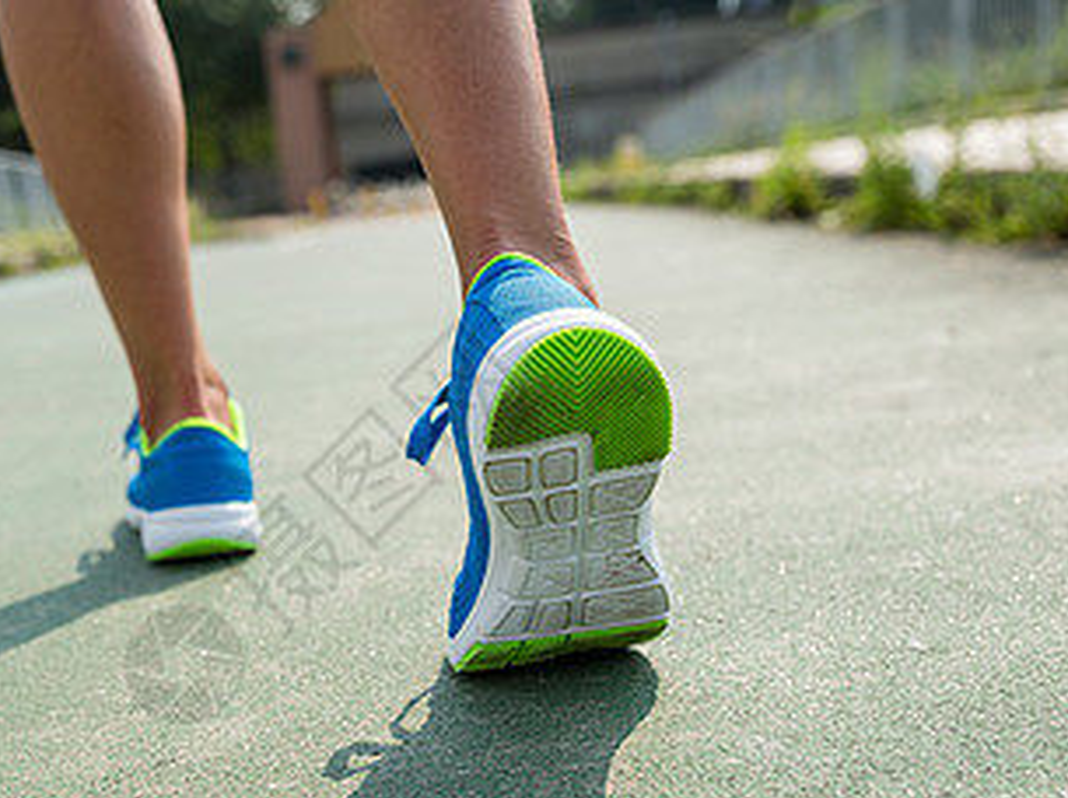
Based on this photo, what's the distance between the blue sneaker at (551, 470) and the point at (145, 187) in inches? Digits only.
16.0

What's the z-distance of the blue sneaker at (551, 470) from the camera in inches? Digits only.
31.1

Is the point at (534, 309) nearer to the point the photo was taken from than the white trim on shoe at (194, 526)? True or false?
True

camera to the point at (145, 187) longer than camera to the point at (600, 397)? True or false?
True

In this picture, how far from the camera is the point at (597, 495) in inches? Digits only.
31.6

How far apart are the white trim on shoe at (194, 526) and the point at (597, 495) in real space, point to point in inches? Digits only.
14.0

